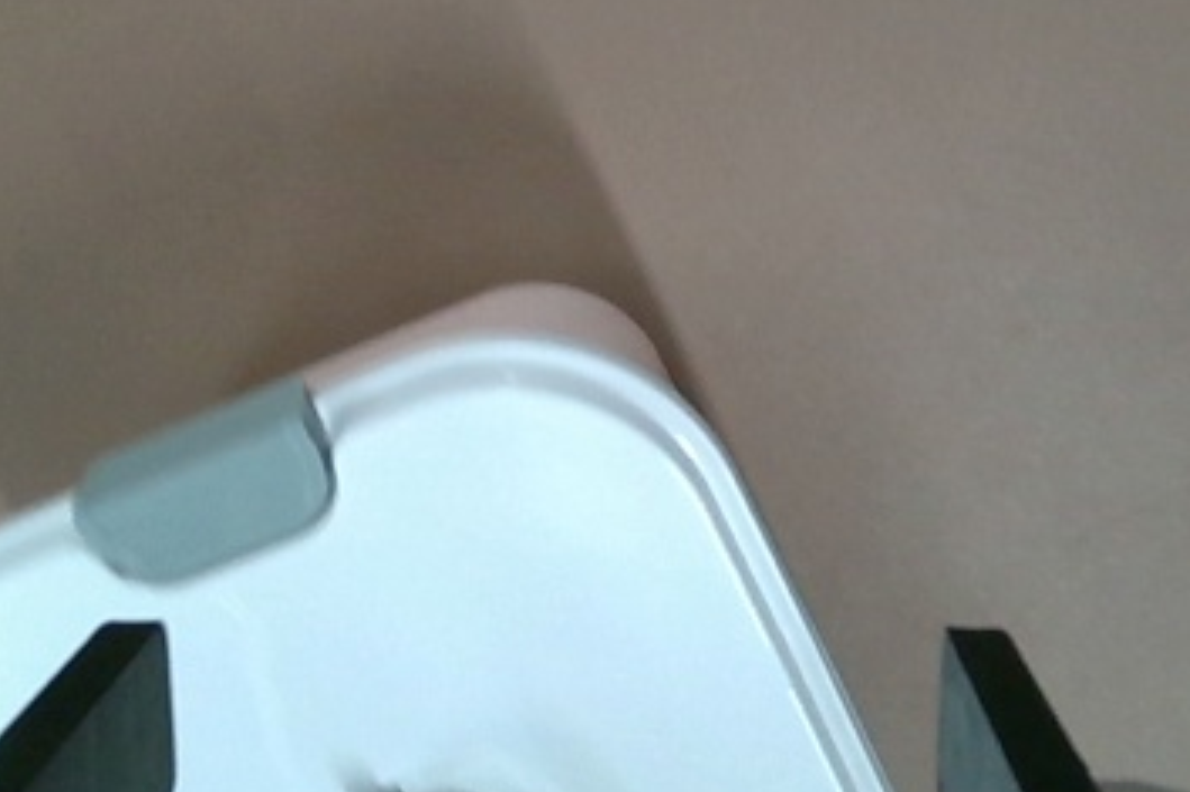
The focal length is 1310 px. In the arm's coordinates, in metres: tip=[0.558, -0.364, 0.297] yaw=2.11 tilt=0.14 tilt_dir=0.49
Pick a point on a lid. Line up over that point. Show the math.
Lid: at (557, 591)
Spot straight below the gripper: (613, 191)
Error right in the picture ~ -0.011 m
Error up in the picture ~ -0.068 m
Picture right, in the arm's axes = (cos(yaw), sin(yaw)) = (cos(2.11), sin(2.11)) = (-0.513, 0.858)
Picture up, in the arm's axes = (-sin(yaw), cos(yaw)) = (-0.858, -0.513)
Move = error right * picture right + error up * picture up = -0.011 * (-0.513, 0.858) + (-0.068) * (-0.858, -0.513) = (0.064, 0.025) m
Target = tip + move = (0.558, -0.364) + (0.064, 0.025) = (0.622, -0.339) m
Length of the move = sqrt(0.064**2 + 0.025**2) = 0.069 m
Lined up before the move (within 0.02 m)? 0.069 >= 0.02, so no
